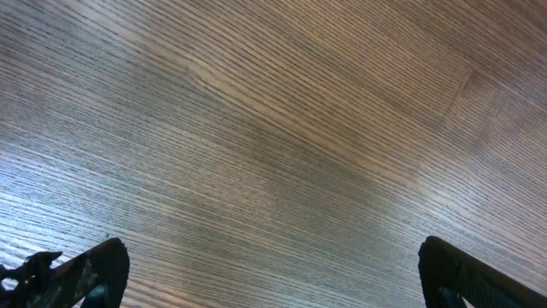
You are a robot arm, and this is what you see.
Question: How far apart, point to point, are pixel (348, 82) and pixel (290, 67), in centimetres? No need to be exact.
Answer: around 4 centimetres

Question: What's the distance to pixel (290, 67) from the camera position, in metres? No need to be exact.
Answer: around 0.17 metres

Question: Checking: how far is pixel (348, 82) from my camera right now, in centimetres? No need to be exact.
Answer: around 18 centimetres

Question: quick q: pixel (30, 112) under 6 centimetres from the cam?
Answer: no

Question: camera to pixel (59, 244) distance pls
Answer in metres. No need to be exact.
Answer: around 0.16 metres

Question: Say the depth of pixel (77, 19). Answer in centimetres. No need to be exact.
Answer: around 15 centimetres

